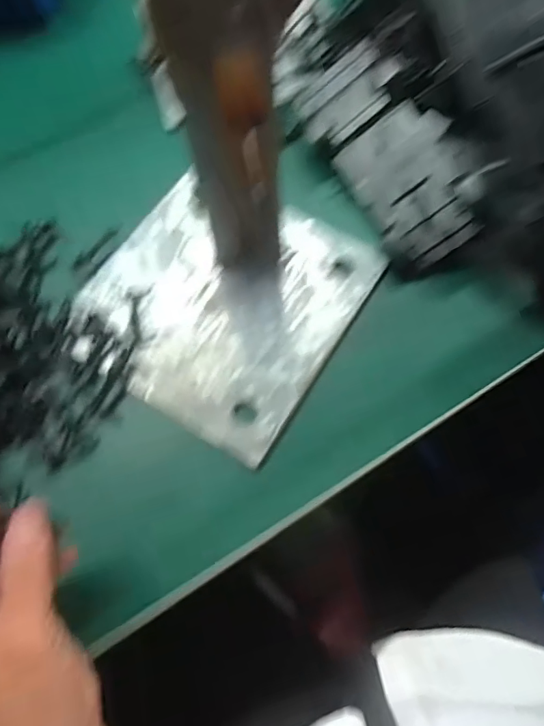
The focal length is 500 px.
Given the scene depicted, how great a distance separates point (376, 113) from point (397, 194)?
0.235ft

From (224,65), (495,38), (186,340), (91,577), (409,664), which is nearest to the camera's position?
(224,65)

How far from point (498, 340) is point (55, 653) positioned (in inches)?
13.85

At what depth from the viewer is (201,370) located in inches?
14.42

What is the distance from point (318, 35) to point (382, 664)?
59.7cm

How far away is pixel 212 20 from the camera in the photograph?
214 millimetres

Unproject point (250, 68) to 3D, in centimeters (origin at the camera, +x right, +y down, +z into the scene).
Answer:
(-1.0, -14.2, 23.9)

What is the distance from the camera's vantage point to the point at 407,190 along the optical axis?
0.40m

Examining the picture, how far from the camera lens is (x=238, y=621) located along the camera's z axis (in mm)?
543

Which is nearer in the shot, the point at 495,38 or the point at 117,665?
the point at 495,38

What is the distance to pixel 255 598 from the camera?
0.56 meters

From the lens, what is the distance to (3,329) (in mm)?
369

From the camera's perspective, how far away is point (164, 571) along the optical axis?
1.133 ft

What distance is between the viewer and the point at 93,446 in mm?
356

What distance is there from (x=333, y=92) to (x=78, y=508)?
15.67 inches

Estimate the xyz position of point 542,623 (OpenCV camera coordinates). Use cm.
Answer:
(27.5, 26.6, 50.6)

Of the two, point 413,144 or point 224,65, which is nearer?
point 224,65

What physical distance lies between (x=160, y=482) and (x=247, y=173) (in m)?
0.22

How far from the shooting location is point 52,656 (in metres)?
0.24

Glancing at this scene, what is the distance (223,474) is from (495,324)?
0.24m

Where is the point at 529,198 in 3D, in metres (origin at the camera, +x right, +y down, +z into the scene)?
(0.194, -0.124, 0.373)

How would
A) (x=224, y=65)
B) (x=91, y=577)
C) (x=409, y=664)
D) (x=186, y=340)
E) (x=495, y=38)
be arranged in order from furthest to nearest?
(x=409, y=664) > (x=186, y=340) > (x=91, y=577) > (x=495, y=38) > (x=224, y=65)
